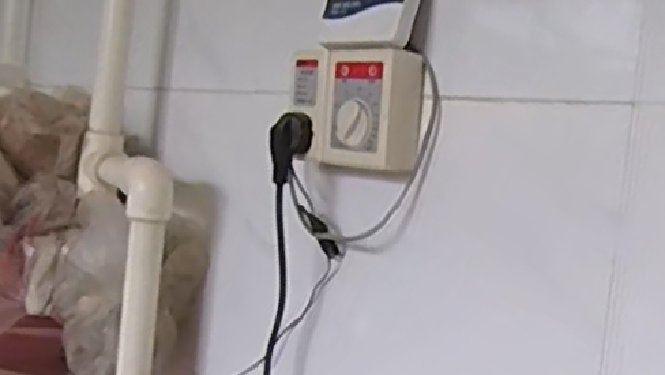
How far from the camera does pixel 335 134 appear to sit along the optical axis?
654mm

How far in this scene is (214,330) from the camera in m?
0.868

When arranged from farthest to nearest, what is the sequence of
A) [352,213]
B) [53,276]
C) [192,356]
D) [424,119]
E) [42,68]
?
1. [42,68]
2. [192,356]
3. [53,276]
4. [352,213]
5. [424,119]

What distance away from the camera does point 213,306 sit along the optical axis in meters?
0.866

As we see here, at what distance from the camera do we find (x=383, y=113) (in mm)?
619

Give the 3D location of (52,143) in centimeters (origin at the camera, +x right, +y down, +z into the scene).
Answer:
(-29.0, -4.5, 88.2)

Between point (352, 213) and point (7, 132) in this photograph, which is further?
point (7, 132)

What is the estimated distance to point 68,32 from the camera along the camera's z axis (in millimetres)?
1318

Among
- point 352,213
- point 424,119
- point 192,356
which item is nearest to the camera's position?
point 424,119

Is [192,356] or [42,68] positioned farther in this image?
[42,68]

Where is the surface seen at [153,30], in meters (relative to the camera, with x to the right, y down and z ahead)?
(-0.204, -0.180, 0.959)

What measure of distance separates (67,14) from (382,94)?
33.46 inches

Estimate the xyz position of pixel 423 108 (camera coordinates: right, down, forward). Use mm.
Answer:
(72, -62, 631)

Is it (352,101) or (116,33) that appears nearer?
(352,101)

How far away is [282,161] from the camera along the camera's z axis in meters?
0.672

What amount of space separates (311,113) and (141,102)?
0.370 metres

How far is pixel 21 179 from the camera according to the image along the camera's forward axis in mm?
905

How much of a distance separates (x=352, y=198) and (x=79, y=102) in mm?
452

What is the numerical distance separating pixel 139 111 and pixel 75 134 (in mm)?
108

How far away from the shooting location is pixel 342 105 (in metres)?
0.647

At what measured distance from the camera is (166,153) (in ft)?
3.106

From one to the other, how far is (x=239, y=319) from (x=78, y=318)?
15.4cm

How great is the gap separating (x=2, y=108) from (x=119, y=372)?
0.338 metres
